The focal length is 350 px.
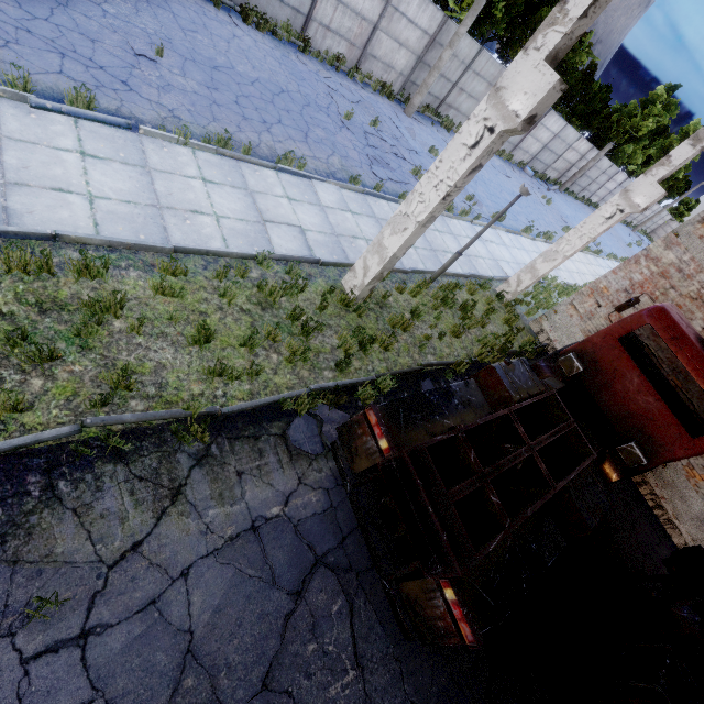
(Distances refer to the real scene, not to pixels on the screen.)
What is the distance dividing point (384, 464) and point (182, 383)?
2977 millimetres

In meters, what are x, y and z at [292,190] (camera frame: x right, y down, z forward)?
(-1.50, -4.03, 8.81)

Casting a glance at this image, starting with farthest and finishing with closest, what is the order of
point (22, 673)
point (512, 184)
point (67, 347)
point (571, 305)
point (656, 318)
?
point (512, 184) → point (571, 305) → point (656, 318) → point (67, 347) → point (22, 673)

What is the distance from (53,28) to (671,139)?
5787cm

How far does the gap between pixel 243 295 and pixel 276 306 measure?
2.31 feet

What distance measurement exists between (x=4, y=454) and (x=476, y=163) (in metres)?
6.97

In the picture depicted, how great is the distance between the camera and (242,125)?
9.14 metres

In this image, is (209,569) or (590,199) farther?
(590,199)

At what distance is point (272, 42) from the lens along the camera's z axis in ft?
43.5

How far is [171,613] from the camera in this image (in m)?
3.62

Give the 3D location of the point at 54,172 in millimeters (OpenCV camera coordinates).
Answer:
(-4672, -2824, 5527)

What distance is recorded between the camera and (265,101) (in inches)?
414

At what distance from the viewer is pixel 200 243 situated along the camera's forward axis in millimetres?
6363

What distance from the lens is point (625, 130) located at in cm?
3450

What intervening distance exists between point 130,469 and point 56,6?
33.8 ft

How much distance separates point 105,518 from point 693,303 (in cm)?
1318

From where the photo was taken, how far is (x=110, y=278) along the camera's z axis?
16.8ft

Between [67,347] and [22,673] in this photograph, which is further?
[67,347]

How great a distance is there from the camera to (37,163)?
215 inches

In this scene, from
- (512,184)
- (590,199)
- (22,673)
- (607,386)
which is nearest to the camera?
(22,673)

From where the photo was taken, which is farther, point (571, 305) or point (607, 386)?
point (571, 305)

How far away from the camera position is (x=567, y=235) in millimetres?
10648

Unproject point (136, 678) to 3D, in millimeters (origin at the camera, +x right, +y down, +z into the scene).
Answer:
(-1981, 3004, 3242)
